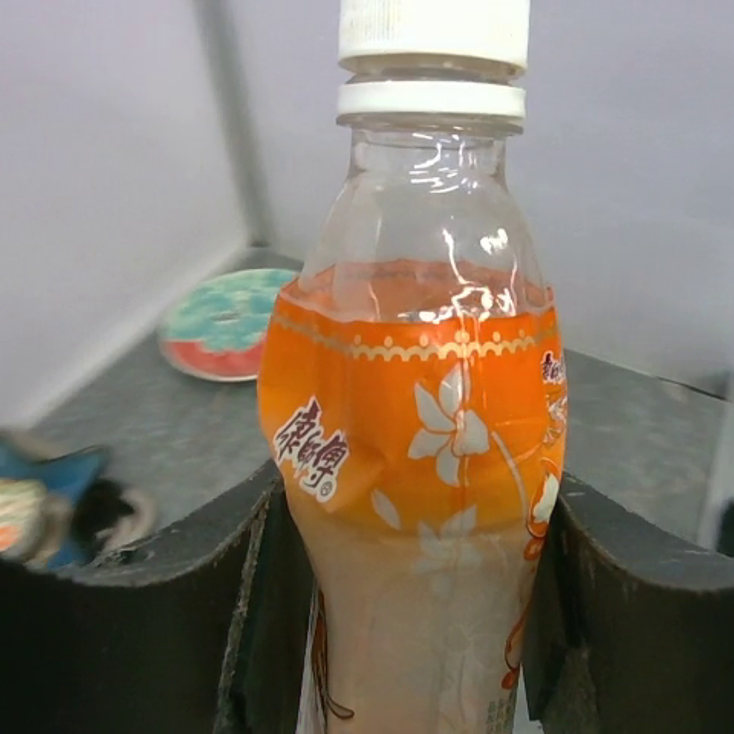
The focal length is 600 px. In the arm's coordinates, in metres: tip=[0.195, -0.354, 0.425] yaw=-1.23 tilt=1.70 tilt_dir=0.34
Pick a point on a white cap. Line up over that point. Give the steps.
White cap: at (480, 29)
Going straight down, the gripper lands at: (416, 443)
Offset right in the picture ≈ 0.010 m
Offset up in the picture ≈ -0.001 m
Picture right, in the arm's axes = (cos(yaw), sin(yaw)) = (cos(-1.23), sin(-1.23)) = (0.334, -0.942)
Picture up, in the arm's axes = (-sin(yaw), cos(yaw)) = (0.942, 0.334)
Move = offset right · picture right + offset up · picture up = 0.010 · (0.334, -0.942) + (-0.001) · (0.942, 0.334) = (0.002, -0.010) m
Target = tip + move = (0.195, -0.354) + (0.002, -0.010) = (0.197, -0.364) m
Length of the move = √(0.002² + (-0.010)²) = 0.010 m
Lined up to begin with (within 0.02 m)? 0.010 < 0.02, so yes
